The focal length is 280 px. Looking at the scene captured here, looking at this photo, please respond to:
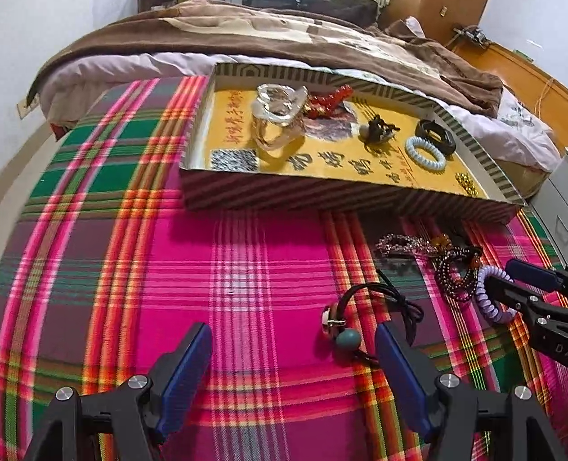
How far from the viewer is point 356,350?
0.431ft

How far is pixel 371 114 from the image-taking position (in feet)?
1.07

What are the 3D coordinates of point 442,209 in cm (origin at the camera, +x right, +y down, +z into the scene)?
(13.1, -2.0, 20.4)

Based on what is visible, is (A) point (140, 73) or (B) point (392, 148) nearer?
(B) point (392, 148)

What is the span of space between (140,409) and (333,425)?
3.61 inches

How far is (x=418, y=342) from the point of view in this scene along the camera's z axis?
141 mm

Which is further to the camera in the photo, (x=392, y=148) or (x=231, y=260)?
(x=392, y=148)

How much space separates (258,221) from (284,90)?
0.14 m

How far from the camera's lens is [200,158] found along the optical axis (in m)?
0.21

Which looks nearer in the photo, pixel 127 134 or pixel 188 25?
pixel 127 134

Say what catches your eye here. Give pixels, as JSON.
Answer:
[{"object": "black cord bracelet", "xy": [366, 319]}]

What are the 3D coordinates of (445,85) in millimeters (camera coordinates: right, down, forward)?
(626, -594, 855)

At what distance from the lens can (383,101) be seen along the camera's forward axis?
35.3 cm

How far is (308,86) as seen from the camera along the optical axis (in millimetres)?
333

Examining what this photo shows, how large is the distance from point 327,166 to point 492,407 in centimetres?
20.7

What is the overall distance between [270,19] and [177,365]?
3.953 feet

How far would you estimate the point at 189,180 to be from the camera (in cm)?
15.9

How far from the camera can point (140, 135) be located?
0.760 feet
